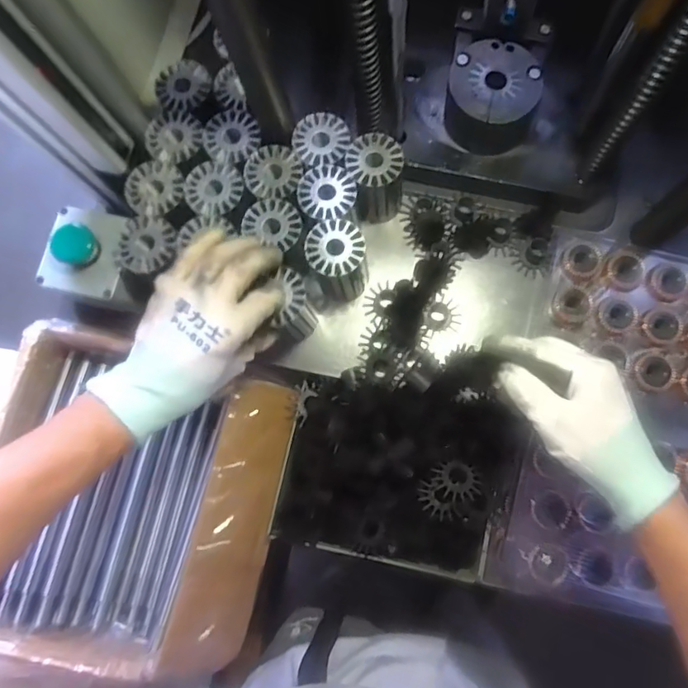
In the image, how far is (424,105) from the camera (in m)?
0.556

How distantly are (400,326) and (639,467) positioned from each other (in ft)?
0.843

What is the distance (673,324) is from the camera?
19.32 inches

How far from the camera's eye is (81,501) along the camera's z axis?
56.5cm

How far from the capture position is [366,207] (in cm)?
55.3

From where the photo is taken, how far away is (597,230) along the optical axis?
0.538 m

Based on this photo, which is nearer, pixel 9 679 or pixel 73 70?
pixel 73 70

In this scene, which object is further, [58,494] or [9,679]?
[9,679]

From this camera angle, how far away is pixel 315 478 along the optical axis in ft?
1.818

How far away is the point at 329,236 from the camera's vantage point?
19.26 inches

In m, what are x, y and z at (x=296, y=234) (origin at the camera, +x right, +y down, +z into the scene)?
(-0.039, -0.100, 0.494)

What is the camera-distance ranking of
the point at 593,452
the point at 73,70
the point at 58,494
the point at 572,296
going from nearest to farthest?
the point at 593,452
the point at 58,494
the point at 73,70
the point at 572,296

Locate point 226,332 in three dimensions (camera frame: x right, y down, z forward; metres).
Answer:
(-0.085, -0.009, 0.419)

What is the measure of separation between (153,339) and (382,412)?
209mm

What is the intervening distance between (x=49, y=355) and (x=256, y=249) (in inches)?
10.83

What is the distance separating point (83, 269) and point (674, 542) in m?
0.532

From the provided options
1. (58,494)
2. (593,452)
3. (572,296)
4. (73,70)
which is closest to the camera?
(593,452)

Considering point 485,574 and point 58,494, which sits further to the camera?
point 485,574

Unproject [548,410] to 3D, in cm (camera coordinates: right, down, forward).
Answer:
(14.5, 4.6, 36.5)

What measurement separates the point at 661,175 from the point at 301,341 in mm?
417

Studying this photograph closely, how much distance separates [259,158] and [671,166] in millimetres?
420

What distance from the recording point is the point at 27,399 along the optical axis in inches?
22.67

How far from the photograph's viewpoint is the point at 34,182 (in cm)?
208.2
